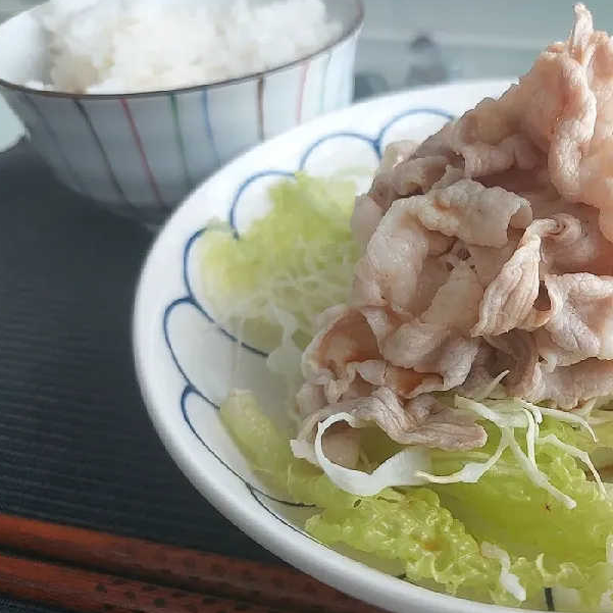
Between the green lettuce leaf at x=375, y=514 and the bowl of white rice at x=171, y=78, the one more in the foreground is the green lettuce leaf.
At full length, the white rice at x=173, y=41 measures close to 92 millimeters.
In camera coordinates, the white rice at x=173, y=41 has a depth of 314 millimeters.
